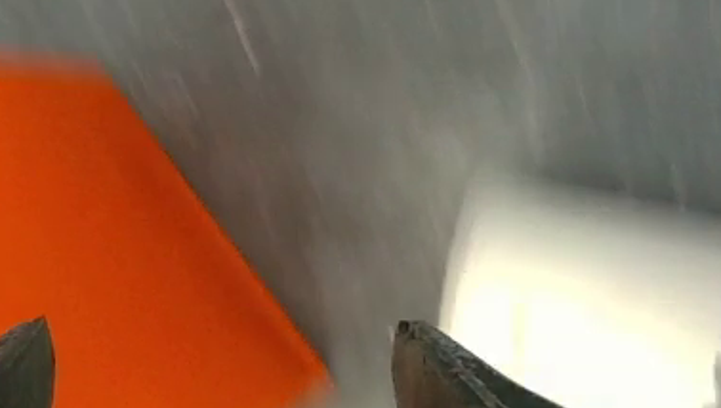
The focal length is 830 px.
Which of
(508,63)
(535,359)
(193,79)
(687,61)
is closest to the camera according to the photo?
(535,359)

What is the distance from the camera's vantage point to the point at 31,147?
34.2 cm

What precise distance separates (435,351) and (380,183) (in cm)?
25.0

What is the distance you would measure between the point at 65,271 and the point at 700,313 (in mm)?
215

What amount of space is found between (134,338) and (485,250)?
13.4 centimetres

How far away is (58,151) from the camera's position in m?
0.36

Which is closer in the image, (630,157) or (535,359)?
(535,359)

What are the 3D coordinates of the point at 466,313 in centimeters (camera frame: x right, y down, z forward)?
(3.3, 3.5, 26.9)

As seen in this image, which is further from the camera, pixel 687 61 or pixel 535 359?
pixel 687 61

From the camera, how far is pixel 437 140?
0.36m

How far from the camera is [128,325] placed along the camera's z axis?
1.009ft

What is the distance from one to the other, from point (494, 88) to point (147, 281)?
163mm

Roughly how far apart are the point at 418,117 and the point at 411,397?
9.43 inches

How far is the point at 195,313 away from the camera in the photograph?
34.5 centimetres

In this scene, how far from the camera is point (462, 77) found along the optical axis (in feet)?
1.17

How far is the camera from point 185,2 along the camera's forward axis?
1.375 ft

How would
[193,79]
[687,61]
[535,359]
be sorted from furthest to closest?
[193,79] → [687,61] → [535,359]

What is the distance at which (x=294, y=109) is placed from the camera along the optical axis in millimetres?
393

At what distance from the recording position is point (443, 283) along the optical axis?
1.190ft

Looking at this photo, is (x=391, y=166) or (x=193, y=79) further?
(x=193, y=79)

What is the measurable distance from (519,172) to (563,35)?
0.182ft

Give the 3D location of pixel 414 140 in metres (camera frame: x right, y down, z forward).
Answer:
(0.022, -0.027, 0.367)

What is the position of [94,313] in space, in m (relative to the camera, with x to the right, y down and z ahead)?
(-0.100, 0.041, 0.297)
